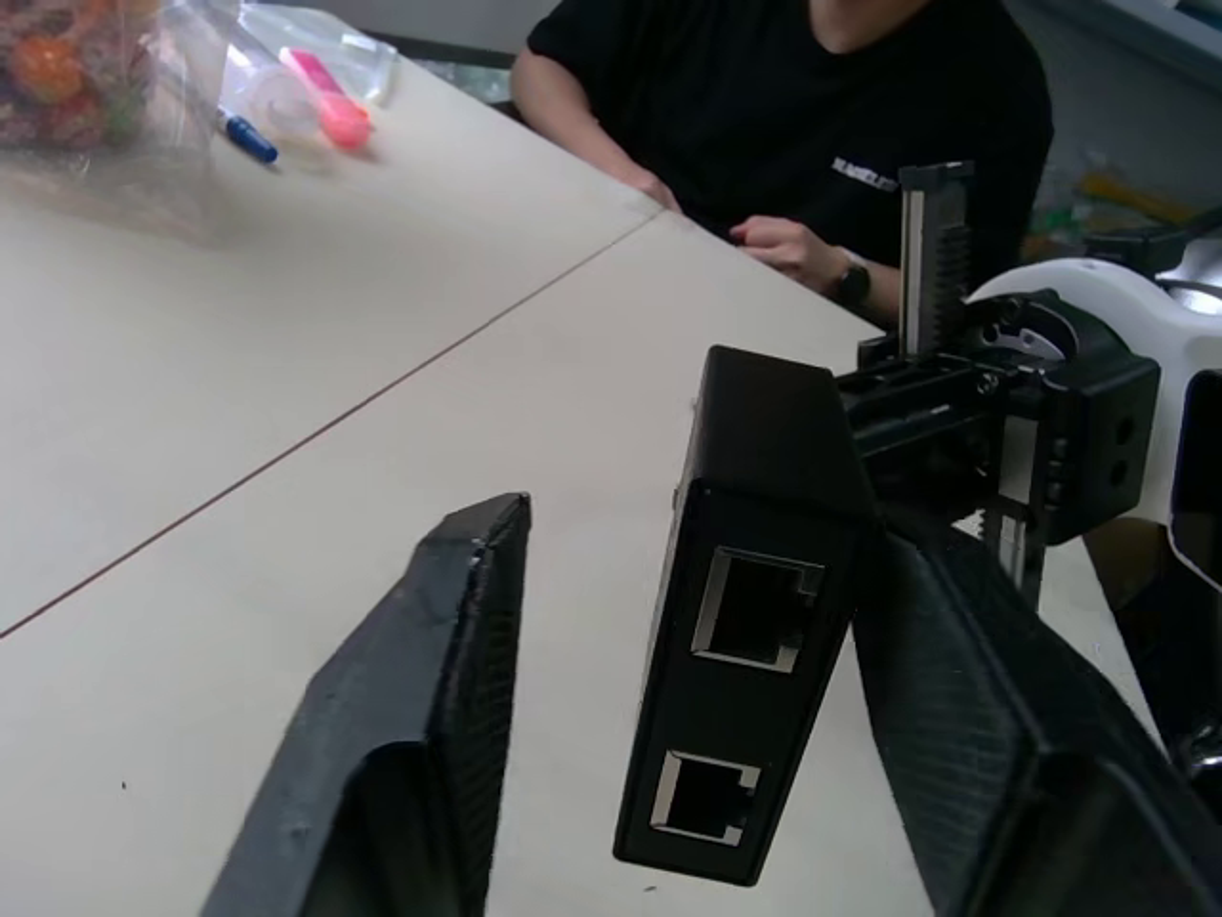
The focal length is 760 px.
> How long is the box at (753, 633) please? A rough figure will do.
About 8 cm
> Planning a pinch grasp on the box at (753, 633): how wide is it? A rough figure will do.
About 2 cm
